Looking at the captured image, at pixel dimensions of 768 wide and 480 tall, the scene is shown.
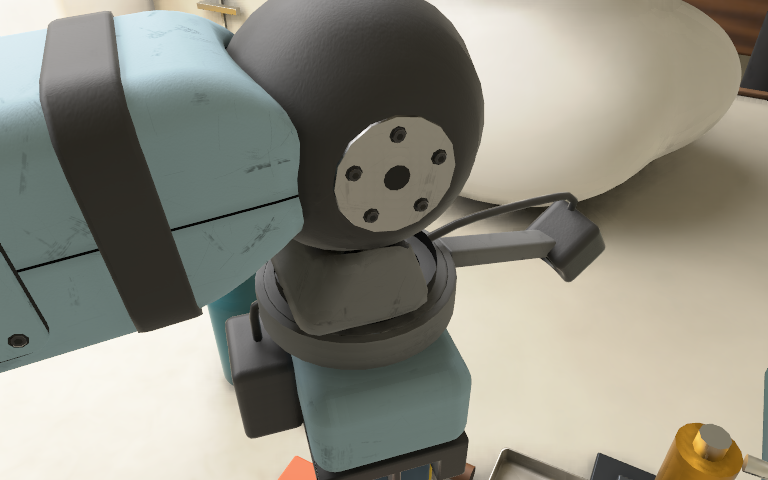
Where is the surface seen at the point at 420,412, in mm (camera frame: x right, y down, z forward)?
(11, 54, 187)

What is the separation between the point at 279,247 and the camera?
0.499 ft

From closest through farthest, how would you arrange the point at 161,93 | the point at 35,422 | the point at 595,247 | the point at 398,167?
1. the point at 161,93
2. the point at 398,167
3. the point at 595,247
4. the point at 35,422

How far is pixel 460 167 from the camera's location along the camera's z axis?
15.7cm

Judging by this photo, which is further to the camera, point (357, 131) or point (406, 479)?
point (406, 479)

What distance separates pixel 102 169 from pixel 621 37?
731 mm

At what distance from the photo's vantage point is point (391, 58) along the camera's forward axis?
0.454 feet

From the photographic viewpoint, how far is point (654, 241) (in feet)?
2.649

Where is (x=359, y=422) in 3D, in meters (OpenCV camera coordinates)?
(-0.007, 0.055, 0.181)

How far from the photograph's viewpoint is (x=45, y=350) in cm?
14.3

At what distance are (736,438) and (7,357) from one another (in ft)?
2.018

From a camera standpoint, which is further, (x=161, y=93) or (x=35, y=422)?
(x=35, y=422)

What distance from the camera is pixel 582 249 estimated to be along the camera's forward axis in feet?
0.803

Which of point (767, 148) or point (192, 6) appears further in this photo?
point (192, 6)

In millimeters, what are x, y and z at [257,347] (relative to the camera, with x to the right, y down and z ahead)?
(-44, 38, 211)

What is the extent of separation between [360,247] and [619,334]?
58.1cm

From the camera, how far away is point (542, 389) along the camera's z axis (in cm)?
60.9

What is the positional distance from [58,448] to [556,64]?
2.202 ft

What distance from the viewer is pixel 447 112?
146 mm

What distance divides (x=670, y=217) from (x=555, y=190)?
0.207 meters

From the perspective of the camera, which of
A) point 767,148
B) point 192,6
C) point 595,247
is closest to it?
point 595,247

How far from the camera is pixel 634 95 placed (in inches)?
28.21

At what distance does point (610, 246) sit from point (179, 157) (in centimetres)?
75.5
